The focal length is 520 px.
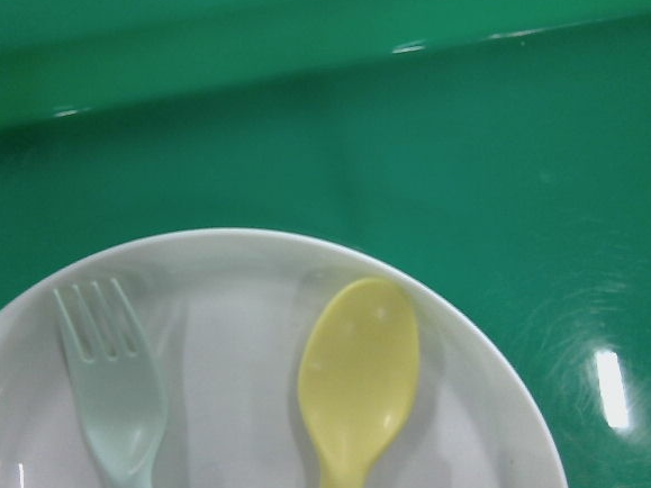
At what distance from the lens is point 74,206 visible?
15.3 centimetres

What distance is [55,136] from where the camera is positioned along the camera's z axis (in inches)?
5.95

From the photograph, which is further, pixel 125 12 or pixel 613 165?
pixel 613 165

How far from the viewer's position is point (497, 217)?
0.511ft

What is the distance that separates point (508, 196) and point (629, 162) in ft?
0.121

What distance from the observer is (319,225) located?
155mm

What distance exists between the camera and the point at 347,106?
0.153 m

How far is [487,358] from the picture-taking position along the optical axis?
5.74 inches

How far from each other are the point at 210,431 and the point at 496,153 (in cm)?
11.6

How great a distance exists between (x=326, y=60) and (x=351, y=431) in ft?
0.344

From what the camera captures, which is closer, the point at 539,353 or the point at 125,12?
the point at 125,12

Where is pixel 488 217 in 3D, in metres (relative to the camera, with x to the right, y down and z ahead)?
(0.048, -0.008, 0.156)

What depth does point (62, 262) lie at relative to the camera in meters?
0.154

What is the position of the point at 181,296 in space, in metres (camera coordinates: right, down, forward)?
(-0.041, 0.015, 0.148)

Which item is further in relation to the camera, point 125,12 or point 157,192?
point 157,192

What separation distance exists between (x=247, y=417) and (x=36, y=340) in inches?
2.50

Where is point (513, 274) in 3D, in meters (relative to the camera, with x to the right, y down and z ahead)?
(0.056, 0.009, 0.156)

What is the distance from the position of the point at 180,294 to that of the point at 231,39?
70 mm

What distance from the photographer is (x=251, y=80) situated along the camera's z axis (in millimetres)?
150

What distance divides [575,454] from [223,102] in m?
0.148

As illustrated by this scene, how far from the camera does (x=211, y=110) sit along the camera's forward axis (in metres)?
0.152
